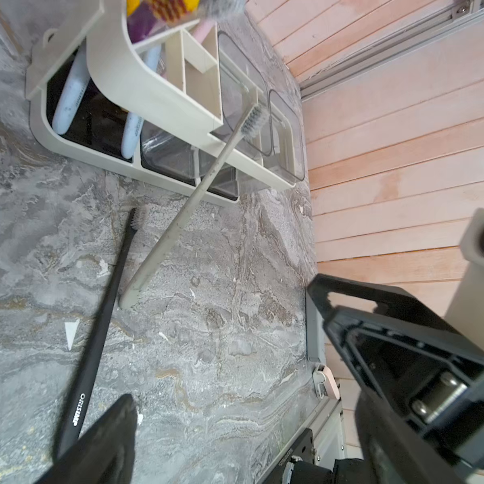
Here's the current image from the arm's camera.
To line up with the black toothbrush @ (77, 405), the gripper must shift left.
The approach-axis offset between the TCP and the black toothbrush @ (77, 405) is 6.0 centimetres.
